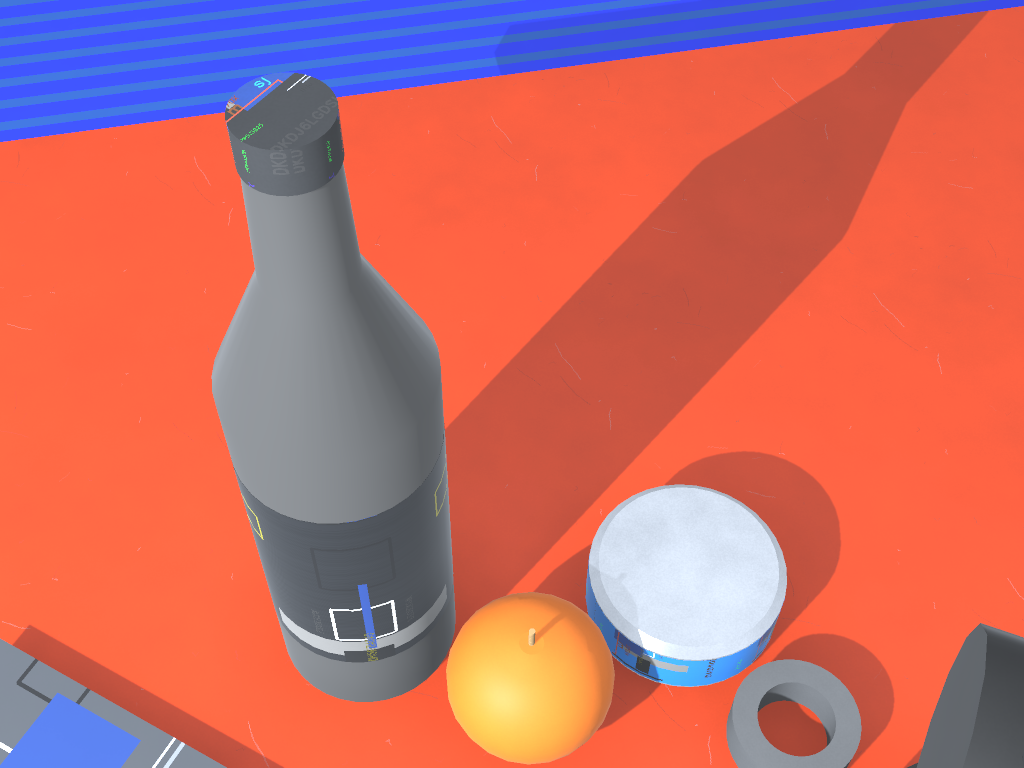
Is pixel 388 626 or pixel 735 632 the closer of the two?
pixel 388 626

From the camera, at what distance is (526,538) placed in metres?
0.63

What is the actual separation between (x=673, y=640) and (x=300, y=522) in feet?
0.59

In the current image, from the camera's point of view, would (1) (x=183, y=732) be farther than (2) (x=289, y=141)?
Yes

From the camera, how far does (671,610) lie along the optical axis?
57.0cm

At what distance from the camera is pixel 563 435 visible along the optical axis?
664 millimetres

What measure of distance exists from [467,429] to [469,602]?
0.307ft

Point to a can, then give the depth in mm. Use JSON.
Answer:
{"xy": [685, 584], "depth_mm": 577}

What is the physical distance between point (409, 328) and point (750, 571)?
0.22m

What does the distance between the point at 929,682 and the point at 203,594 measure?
32.1 centimetres

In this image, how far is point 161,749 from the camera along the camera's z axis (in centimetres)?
55.9

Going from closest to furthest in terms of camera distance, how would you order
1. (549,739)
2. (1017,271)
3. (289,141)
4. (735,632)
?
(289,141) → (549,739) → (735,632) → (1017,271)

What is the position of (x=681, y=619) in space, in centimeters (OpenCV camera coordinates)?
(7.1, 9.8, 56.8)

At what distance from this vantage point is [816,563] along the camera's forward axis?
623mm

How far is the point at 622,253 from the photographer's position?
2.408 ft

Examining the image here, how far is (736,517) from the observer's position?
597mm

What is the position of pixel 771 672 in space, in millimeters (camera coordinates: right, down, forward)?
(109, 121, 571)

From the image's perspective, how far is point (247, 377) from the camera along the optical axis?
425mm
